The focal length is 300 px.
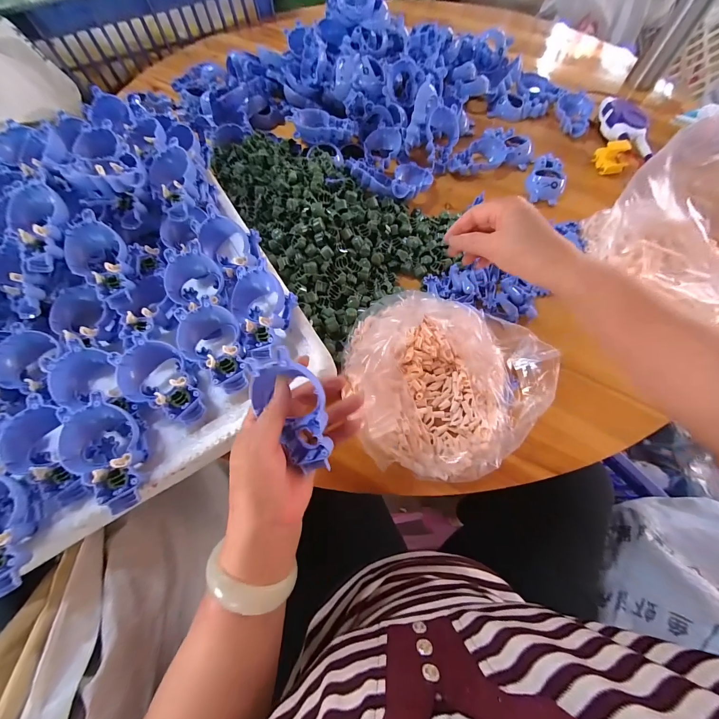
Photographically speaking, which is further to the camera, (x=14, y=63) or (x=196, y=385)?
(x=14, y=63)

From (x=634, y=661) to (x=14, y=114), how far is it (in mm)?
1098

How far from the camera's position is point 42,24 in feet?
2.155

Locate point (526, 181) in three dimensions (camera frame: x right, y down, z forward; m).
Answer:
(0.271, -0.289, 0.493)

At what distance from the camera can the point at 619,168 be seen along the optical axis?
1.608 ft

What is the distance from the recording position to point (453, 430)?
338 mm

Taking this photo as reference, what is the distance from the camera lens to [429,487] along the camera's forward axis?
12.41 inches

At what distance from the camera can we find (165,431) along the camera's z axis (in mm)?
305

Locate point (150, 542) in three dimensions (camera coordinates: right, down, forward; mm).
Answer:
(-226, 197, 329)

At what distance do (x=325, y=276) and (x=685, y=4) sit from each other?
78.5 centimetres

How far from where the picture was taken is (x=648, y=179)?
0.371 meters

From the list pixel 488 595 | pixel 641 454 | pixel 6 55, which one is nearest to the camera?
pixel 488 595

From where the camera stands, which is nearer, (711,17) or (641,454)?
(641,454)

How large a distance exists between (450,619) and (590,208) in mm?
561

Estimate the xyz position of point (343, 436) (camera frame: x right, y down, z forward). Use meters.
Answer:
(-0.014, 0.067, 0.267)

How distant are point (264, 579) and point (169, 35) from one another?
1.158 metres

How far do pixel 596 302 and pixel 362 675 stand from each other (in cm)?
32.8

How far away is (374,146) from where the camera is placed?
0.512 meters

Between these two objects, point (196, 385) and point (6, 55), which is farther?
point (6, 55)

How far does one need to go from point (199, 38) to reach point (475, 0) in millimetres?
1130

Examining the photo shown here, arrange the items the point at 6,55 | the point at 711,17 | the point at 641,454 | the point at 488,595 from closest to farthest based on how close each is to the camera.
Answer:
the point at 488,595
the point at 6,55
the point at 641,454
the point at 711,17

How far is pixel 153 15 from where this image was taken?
707 mm

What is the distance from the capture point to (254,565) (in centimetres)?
21.6
